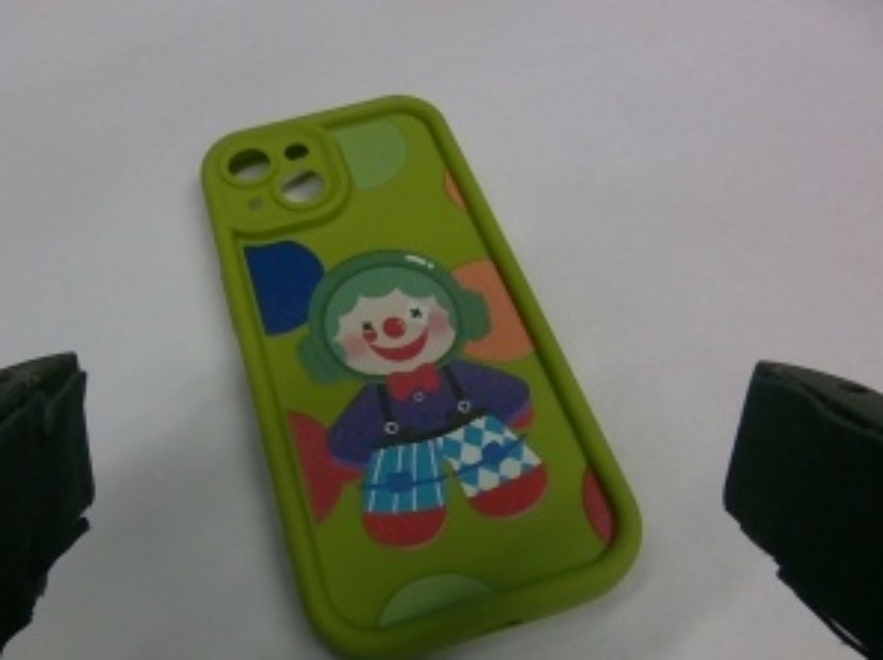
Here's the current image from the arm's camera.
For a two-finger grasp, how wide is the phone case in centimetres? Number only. 7
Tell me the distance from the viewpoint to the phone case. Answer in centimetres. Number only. 14
